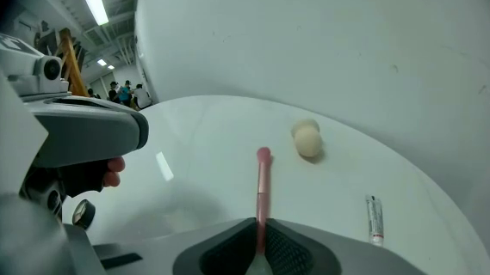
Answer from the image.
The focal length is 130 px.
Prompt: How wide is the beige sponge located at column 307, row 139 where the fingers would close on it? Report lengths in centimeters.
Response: Looks like 3.4 cm.

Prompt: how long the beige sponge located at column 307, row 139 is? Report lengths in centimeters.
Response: I'd put the beige sponge located at column 307, row 139 at 5.2 cm.

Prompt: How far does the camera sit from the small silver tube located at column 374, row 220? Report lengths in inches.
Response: The small silver tube located at column 374, row 220 sits about 4.2 in away.

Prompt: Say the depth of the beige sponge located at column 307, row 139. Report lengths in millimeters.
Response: 158 mm from the camera.

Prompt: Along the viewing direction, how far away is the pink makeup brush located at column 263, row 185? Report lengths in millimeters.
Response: 146 mm, roughly.

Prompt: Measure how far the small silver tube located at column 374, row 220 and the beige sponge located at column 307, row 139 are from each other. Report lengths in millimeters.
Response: About 121 mm, straight-line.

